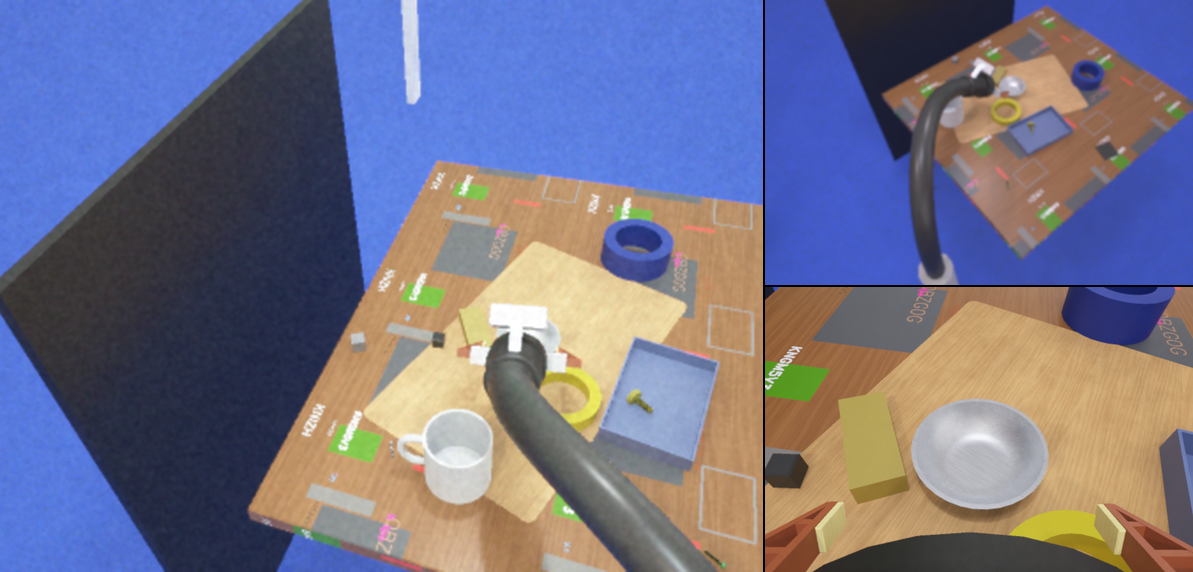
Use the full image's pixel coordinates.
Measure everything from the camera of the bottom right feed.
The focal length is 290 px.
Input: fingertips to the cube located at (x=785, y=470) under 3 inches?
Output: No.
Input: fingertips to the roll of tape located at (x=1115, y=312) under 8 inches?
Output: No.
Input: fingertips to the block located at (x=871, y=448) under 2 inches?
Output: No.
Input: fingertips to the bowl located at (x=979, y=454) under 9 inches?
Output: Yes.
